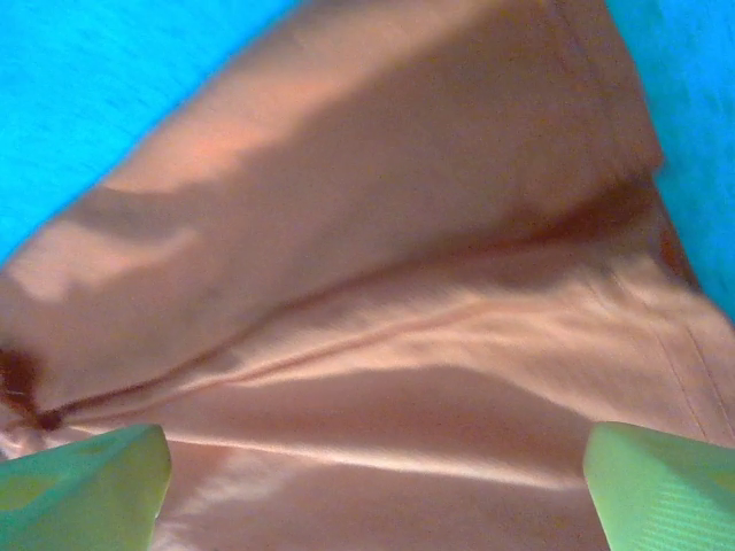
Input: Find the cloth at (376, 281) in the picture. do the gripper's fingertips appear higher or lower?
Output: lower
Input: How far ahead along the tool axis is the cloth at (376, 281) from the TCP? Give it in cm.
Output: 8.1
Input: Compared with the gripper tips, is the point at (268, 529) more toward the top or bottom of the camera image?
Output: bottom
